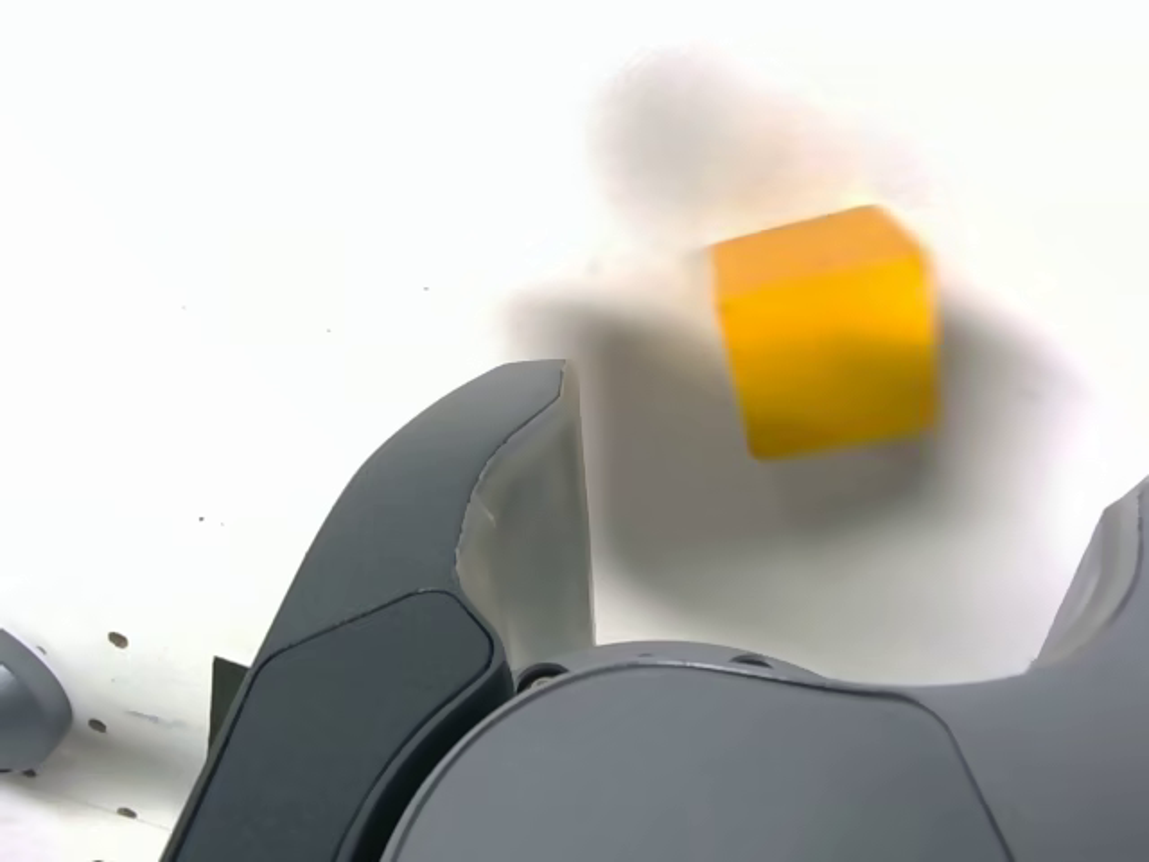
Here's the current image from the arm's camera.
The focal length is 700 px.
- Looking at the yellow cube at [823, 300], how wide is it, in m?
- Best guess: 0.040 m.
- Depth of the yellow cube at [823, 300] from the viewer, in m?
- It's 0.137 m away.
